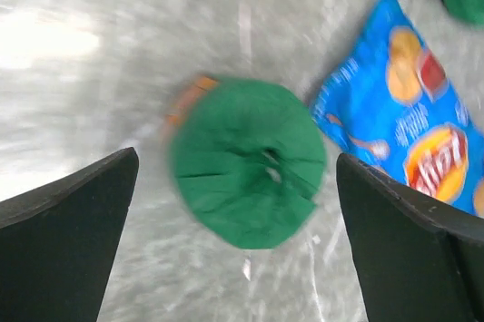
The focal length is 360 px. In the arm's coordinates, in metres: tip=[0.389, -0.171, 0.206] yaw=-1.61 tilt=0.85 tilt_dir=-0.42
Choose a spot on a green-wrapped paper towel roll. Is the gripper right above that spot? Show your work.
Green-wrapped paper towel roll: at (246, 160)
Going straight down, the gripper lands at: (190, 131)
Error right in the image: about 0.035 m
Error up in the image: about -0.019 m
Image right, in the arm's axes = (cos(yaw), sin(yaw)) = (cos(-1.61), sin(-1.61)) = (-0.039, -0.999)
Image up, in the arm's axes = (-sin(yaw), cos(yaw)) = (0.999, -0.039)
Move = error right * image right + error up * image up = 0.035 * (-0.039, -0.999) + (-0.019) * (0.999, -0.039) = (-0.020, -0.034) m
Target = tip + move = (0.389, -0.171) + (-0.020, -0.034) = (0.369, -0.205) m
Distance to move = sqrt((-0.020)^2 + (-0.034)^2) = 0.039 m
Lined up (within 0.02 m)? 0.039 >= 0.02, so no
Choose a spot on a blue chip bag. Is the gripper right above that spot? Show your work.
Blue chip bag: at (419, 132)
Going straight down, the gripper lands at: (190, 131)
Error right in the image: about 0.276 m
Error up in the image: about -0.024 m
Image right, in the arm's axes = (cos(yaw), sin(yaw)) = (cos(-1.61), sin(-1.61)) = (-0.039, -0.999)
Image up, in the arm's axes = (-sin(yaw), cos(yaw)) = (0.999, -0.039)
Move = error right * image right + error up * image up = 0.276 * (-0.039, -0.999) + (-0.024) * (0.999, -0.039) = (-0.035, -0.275) m
Target = tip + move = (0.389, -0.171) + (-0.035, -0.275) = (0.354, -0.446) m
Distance to move = sqrt((-0.035)^2 + (-0.275)^2) = 0.277 m
Lined up (within 0.02 m)? 0.277 >= 0.02, so no
